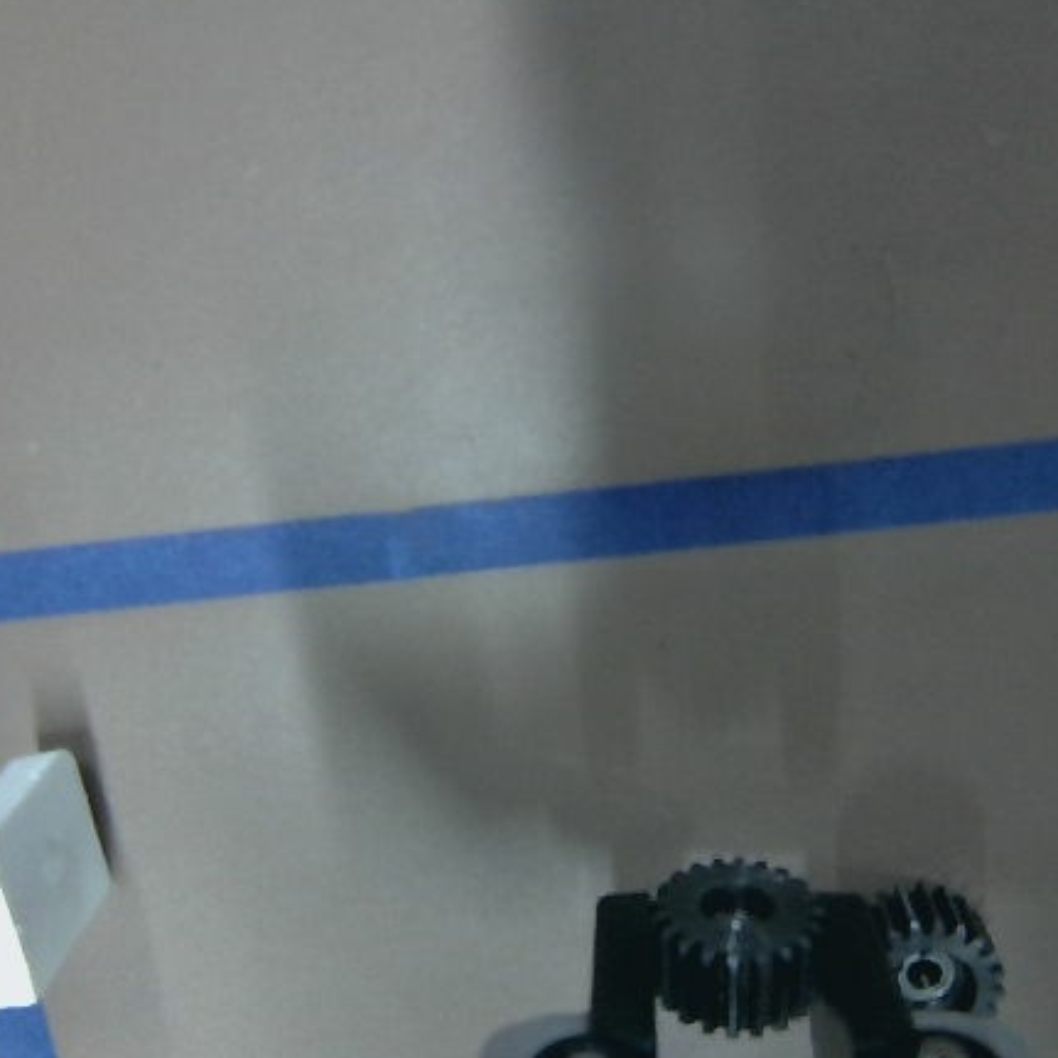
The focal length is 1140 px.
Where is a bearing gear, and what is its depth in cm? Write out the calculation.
Position in the image: (737, 921)
Edge pixels: (737, 860), (737, 1034)
Size in pixels = 1034 - 860 = 174 px
True size ≈ 2.2 cm
Distance = focal length · true size / size in pixels = 1140 · 2.2 / 174 = 14.4 cm
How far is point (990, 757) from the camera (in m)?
0.163
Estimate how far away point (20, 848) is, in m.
0.148
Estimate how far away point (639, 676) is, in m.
0.161
